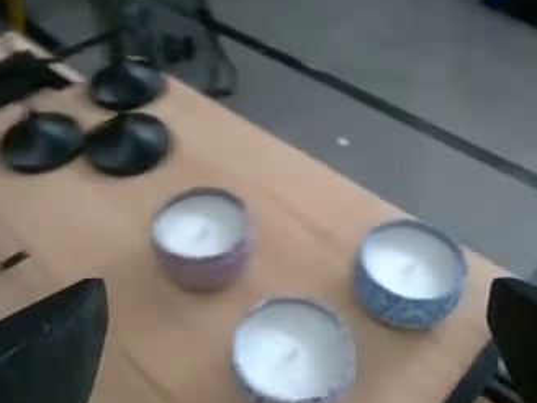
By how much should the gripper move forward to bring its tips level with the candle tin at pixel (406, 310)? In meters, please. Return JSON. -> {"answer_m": 0.146}
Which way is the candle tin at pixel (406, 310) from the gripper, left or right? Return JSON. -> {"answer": "right"}
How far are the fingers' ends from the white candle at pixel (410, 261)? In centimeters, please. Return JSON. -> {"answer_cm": 20.3}
